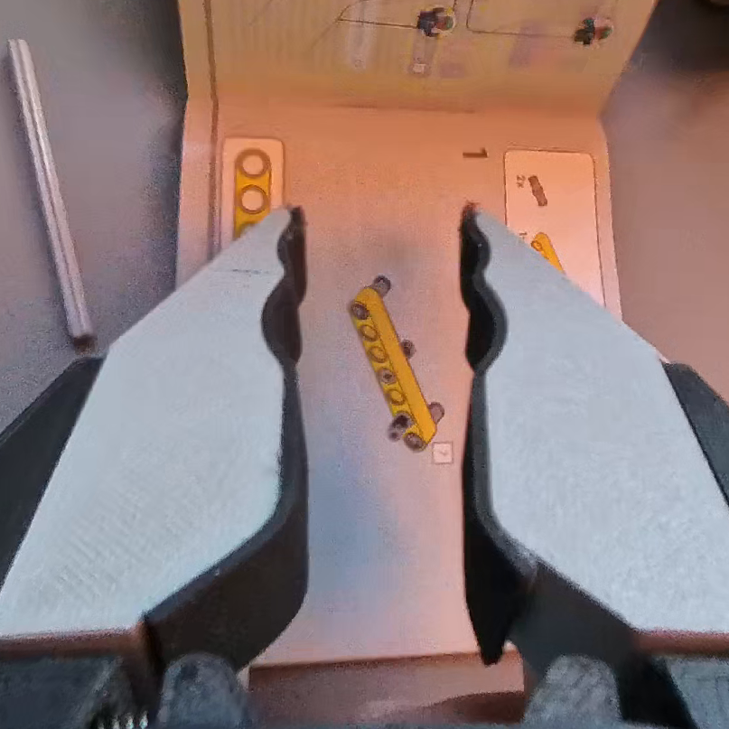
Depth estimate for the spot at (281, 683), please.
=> Maybe 0.151 m.
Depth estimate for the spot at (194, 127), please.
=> Maybe 0.163 m.
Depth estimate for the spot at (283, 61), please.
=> Maybe 0.153 m.
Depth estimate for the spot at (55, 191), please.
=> Maybe 0.158 m.
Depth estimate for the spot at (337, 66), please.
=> Maybe 0.155 m.
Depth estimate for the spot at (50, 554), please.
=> Maybe 0.073 m.
